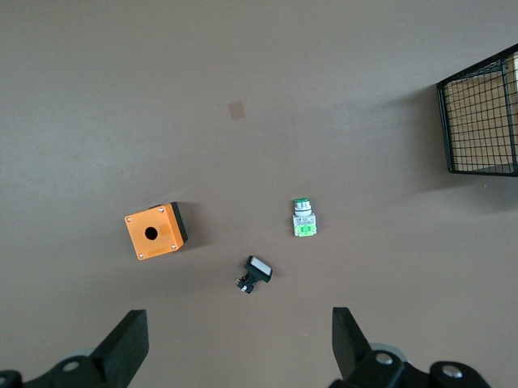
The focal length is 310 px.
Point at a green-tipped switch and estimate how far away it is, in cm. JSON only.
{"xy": [304, 220], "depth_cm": 53.6}
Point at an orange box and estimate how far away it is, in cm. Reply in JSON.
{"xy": [157, 230], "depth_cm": 50.9}
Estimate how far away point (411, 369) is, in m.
0.106
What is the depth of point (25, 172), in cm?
56.9
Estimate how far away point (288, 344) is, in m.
0.593
